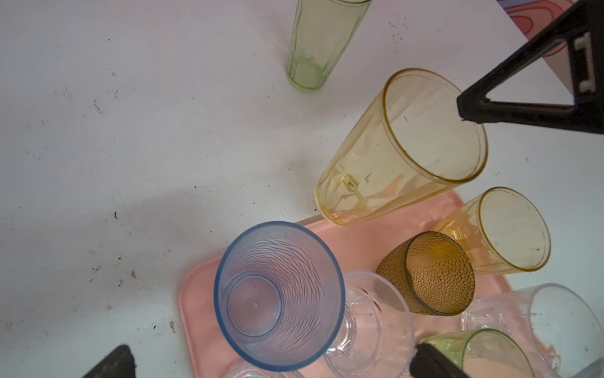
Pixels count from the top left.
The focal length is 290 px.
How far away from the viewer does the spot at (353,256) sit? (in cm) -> 35.1 cm
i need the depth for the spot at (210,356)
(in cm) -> 26.7 cm
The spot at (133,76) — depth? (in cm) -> 36.3 cm
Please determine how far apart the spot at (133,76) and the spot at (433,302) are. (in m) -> 0.427 m
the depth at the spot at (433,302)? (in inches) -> 10.9 in
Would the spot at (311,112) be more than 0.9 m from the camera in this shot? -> nope
